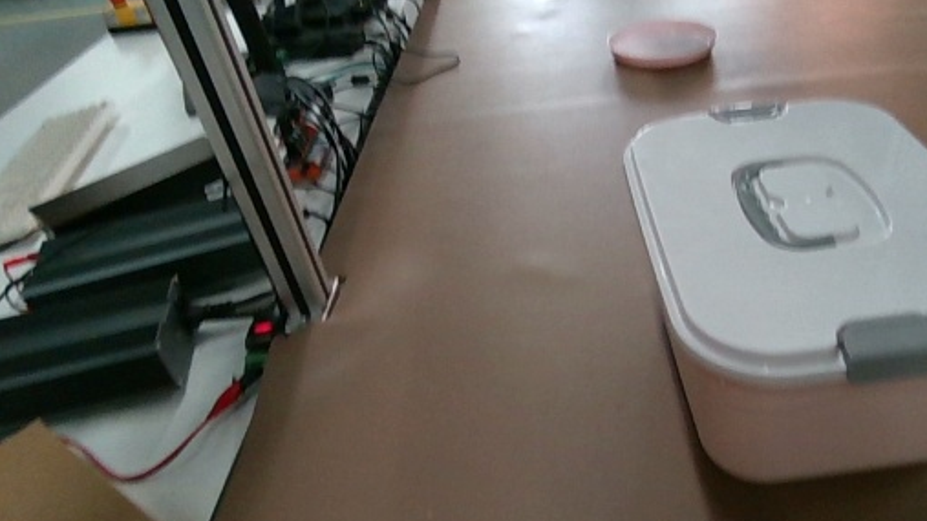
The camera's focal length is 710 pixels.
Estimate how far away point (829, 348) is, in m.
0.396
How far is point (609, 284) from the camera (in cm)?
71.7
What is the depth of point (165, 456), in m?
0.600
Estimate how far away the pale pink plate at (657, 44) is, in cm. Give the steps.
Real size ≈ 17.3 cm
Edge pixels: (609, 44), (713, 44)
Size in the image = 713 − 609 = 104 px
Distance from the camera = focal length × real size ÷ size in the image = 710 × 17.3 ÷ 104 = 118.1 cm
